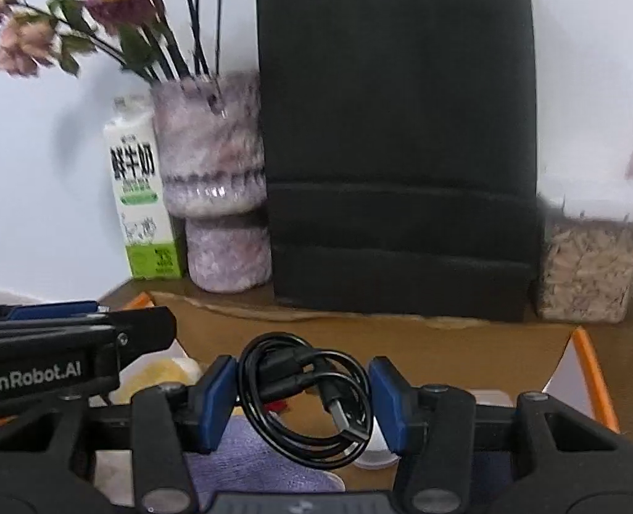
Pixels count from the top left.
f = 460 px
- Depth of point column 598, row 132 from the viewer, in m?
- Roughly 0.418 m from the viewpoint.
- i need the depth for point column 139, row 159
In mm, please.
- It's roughly 521 mm from the lens.
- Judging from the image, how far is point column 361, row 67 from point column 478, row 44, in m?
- ~0.106 m
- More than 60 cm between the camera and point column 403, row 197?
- No
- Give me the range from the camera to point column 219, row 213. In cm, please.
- Roughly 47.7 cm from the viewpoint.
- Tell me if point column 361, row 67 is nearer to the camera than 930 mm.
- Yes
